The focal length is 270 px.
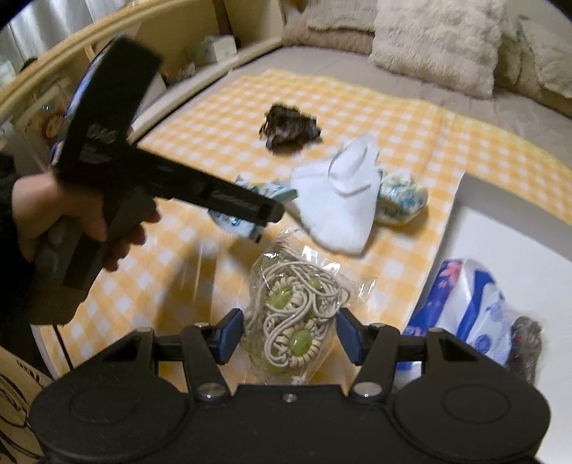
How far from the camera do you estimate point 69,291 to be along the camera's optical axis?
0.461ft

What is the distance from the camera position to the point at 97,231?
0.138 metres

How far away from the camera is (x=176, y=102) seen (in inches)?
21.36

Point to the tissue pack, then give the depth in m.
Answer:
(465, 303), 0.173 m

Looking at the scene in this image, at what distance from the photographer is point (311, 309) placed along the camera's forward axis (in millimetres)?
138

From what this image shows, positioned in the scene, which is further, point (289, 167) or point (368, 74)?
point (368, 74)

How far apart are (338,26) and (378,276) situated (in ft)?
2.632

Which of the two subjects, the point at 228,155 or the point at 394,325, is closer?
the point at 394,325

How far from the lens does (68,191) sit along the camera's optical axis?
10.7 centimetres

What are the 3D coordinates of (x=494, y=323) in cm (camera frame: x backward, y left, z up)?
(-15.3, -15.2, -5.7)

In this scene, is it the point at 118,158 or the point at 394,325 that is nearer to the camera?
the point at 118,158

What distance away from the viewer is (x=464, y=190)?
0.889 ft

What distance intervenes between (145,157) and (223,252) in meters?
0.179

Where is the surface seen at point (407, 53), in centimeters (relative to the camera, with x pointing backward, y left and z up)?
(-49.2, -29.0, 49.1)

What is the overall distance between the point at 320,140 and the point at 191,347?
1.321ft

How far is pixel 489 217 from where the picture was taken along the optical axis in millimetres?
267

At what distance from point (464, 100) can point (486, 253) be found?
436mm

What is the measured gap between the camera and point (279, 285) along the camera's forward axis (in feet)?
0.478
